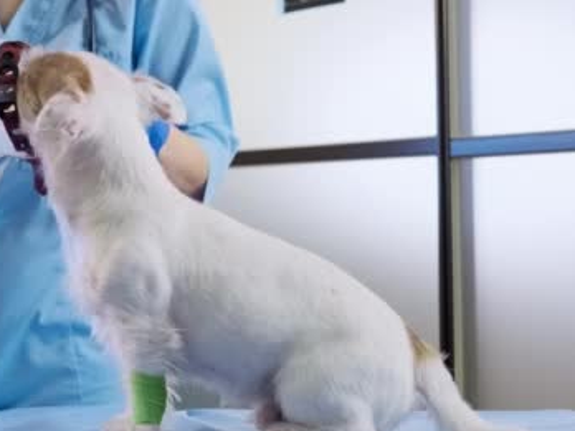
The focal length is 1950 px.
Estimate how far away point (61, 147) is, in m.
1.66
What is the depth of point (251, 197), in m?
3.37
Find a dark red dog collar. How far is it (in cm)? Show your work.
Position in the image: (10, 104)
Opposite edges: (0, 45), (37, 192)
Span in pixels = √((37 - 0)² + (192 - 45)²) = 152 px
Real span ≈ 13.1 cm
Depth = focal length × real span / span in pixels = 1950 × 13.1 / 152 = 168.1 cm
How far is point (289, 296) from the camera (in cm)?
165.6
